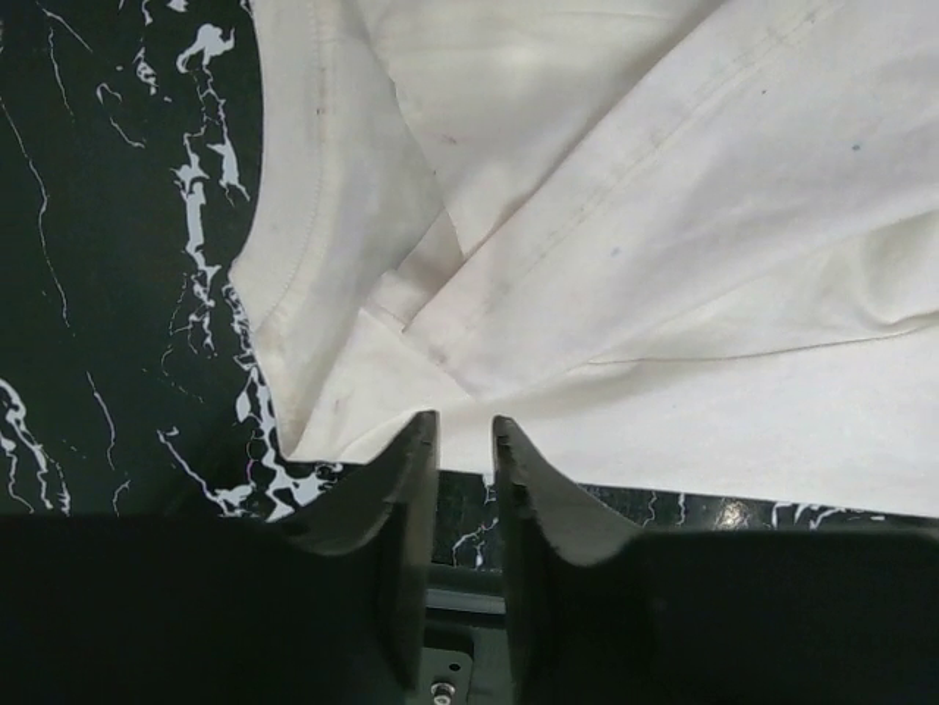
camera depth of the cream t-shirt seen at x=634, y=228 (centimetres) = 18.8
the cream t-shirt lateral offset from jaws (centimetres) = 5.5 right
